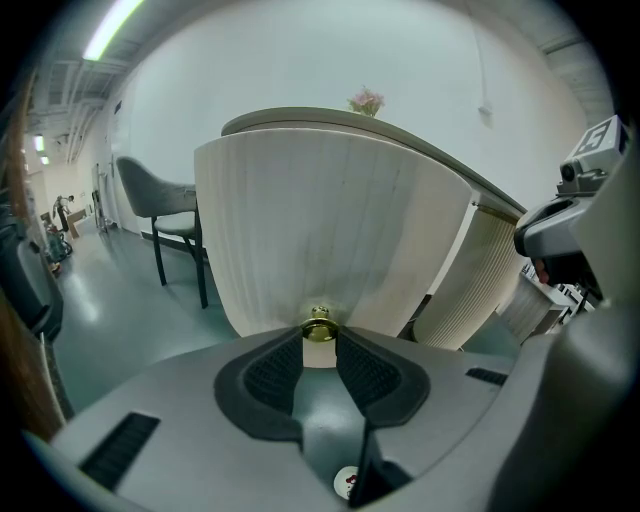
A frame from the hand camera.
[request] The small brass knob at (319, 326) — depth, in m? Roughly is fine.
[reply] Looks like 0.10 m.
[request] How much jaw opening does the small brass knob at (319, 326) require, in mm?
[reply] About 24 mm.
